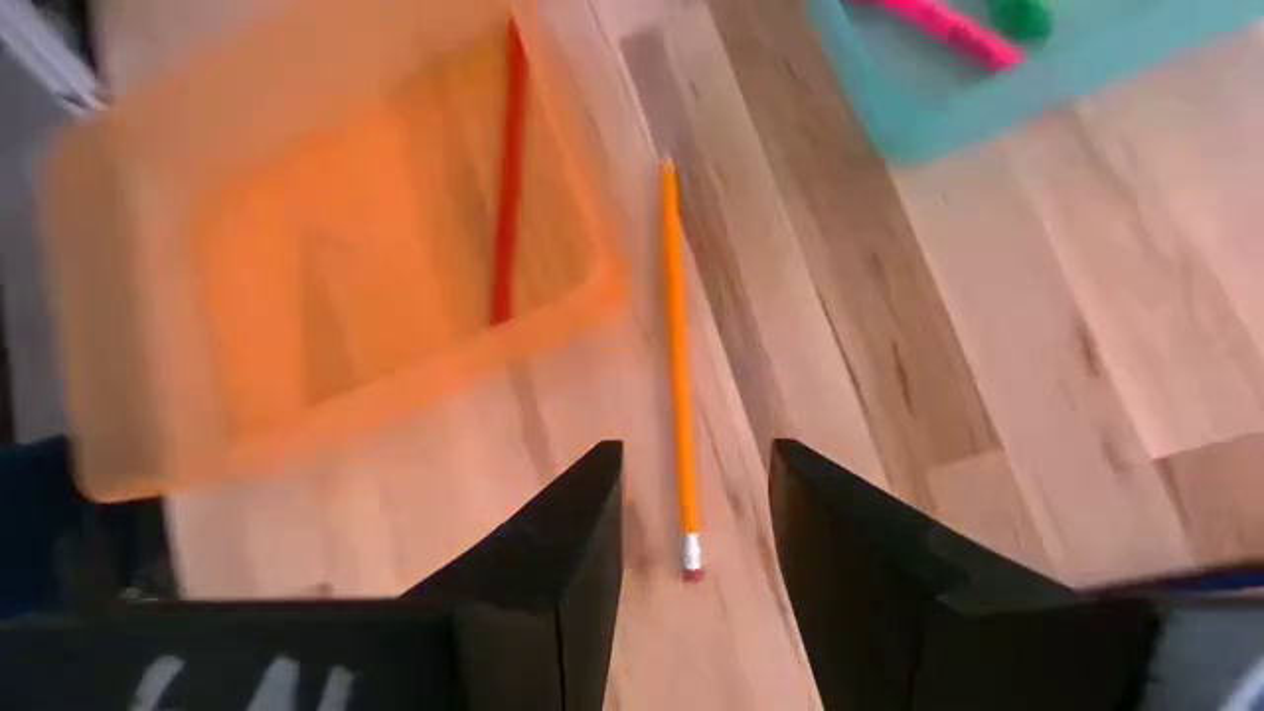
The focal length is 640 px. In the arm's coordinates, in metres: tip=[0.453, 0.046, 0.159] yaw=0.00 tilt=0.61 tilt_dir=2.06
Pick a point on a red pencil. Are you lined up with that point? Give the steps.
Red pencil: pixel (510, 178)
Where the gripper would land if it went straight down: (795, 467)
Offset right in the image ~ -0.131 m
Offset up in the image ~ 0.139 m
Image right, in the arm's axes = (cos(yaw), sin(yaw)) = (cos(0.00), sin(0.00)) = (1.000, 0.000)
Image up, in the arm's axes = (-sin(yaw), cos(yaw)) = (0.000, 1.000)
Move = offset right * image right + offset up * image up = -0.131 * (1.000, 0.000) + 0.139 * (0.000, 1.000) = (-0.131, 0.139) m
Target = tip + move = (0.453, 0.046) + (-0.131, 0.139) = (0.322, 0.185) m
Length of the move = sqrt((-0.131)**2 + 0.139**2) = 0.191 m
Lined up (within 0.02 m)? 0.191 >= 0.02, so no
